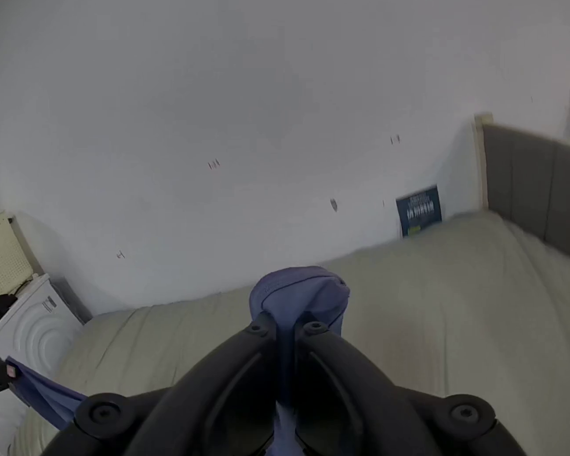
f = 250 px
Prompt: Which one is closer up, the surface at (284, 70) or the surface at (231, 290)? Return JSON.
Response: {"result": "surface at (284, 70)"}

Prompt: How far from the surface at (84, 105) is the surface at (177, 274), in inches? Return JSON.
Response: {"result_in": 32.6}

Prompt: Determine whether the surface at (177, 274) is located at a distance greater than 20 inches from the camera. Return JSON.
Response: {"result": true}

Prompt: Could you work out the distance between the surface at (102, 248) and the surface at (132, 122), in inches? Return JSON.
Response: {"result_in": 25.1}

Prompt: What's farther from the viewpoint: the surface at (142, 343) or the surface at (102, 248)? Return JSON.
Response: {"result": "surface at (102, 248)"}

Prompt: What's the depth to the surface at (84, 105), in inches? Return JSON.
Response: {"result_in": 27.8}

